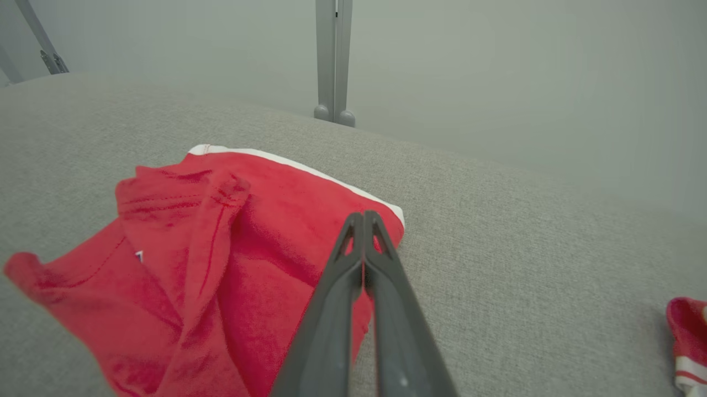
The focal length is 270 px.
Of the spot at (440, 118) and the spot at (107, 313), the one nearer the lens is the spot at (107, 313).
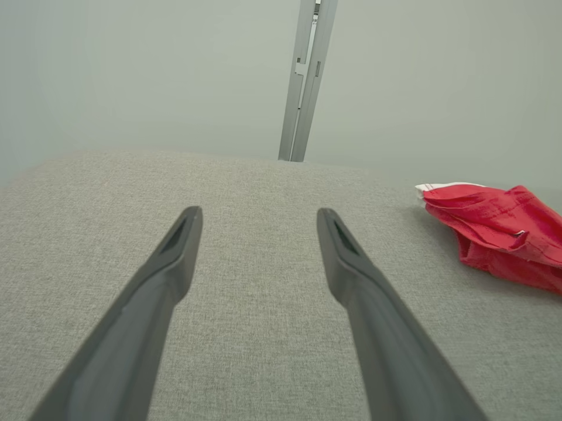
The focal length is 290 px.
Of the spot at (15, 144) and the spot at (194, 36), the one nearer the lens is the spot at (194, 36).
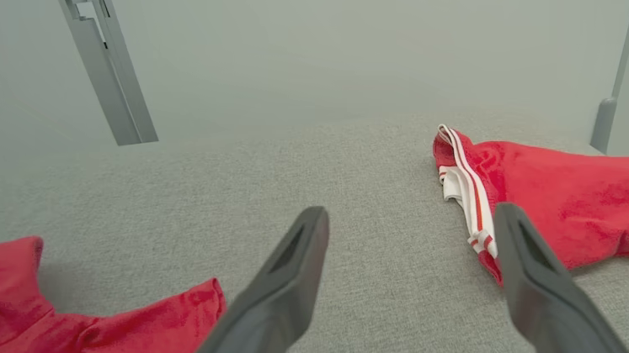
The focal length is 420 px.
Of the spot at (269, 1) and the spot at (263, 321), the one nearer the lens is the spot at (263, 321).
